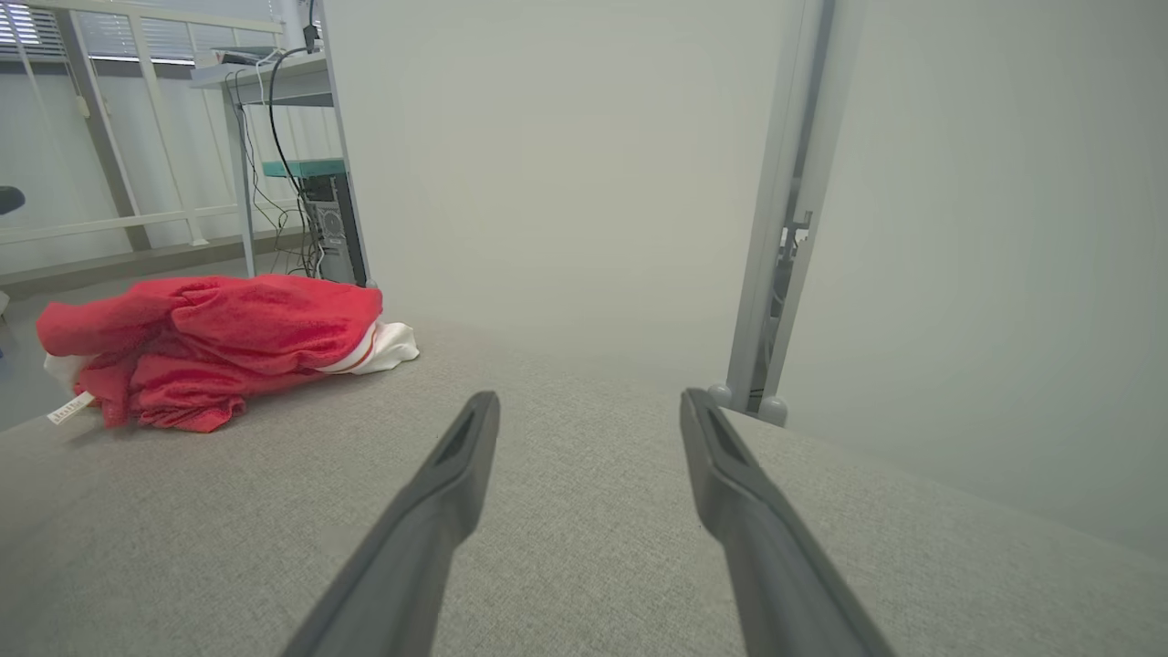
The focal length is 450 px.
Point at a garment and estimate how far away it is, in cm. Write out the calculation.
Location: (188, 345)
Edge pixels: (212, 277), (243, 410)
Size in the image = √((243 − 212)² + (410 − 277)²) = 137 px
True size ≈ 10.3 cm
Depth = focal length × true size ÷ size in the image = 450 × 10.3 ÷ 137 = 33.8 cm
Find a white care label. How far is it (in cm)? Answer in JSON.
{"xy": [75, 407], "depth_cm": 32.6}
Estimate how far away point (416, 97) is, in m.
0.858
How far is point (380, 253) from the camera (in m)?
1.127
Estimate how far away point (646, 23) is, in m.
0.574
